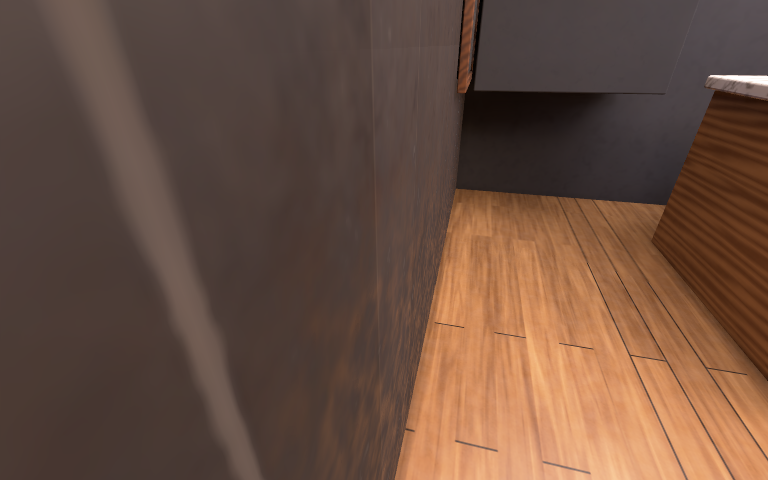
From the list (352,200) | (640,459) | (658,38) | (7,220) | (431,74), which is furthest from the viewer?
(658,38)

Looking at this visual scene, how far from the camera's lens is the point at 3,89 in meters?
0.09

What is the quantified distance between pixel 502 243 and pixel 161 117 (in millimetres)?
2201

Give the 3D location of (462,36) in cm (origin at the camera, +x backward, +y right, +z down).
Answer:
(-143.4, 32.5, -84.3)

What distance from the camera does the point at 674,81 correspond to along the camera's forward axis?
2276mm

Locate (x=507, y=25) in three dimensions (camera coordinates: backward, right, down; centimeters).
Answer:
(-182.6, 65.2, -113.2)

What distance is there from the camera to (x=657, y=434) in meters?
1.10

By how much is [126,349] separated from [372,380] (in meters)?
0.46

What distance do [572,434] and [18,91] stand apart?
1.40m

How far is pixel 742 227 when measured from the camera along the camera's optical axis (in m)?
1.46

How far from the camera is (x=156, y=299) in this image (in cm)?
13.5

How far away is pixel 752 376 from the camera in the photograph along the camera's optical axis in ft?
4.23

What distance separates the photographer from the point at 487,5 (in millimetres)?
1806

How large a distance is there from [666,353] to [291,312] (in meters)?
1.71

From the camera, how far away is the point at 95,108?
106 mm

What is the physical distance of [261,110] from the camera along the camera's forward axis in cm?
18.7

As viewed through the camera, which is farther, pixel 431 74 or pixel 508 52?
pixel 508 52

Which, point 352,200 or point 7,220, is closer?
point 7,220

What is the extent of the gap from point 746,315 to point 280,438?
191.5 cm

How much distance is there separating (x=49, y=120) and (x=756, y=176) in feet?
6.92

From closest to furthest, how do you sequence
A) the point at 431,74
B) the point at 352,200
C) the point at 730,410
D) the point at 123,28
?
the point at 123,28 < the point at 352,200 < the point at 431,74 < the point at 730,410

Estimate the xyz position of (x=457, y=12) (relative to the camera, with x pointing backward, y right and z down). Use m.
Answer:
(-1.245, 0.265, -0.819)

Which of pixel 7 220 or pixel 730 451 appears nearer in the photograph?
pixel 7 220
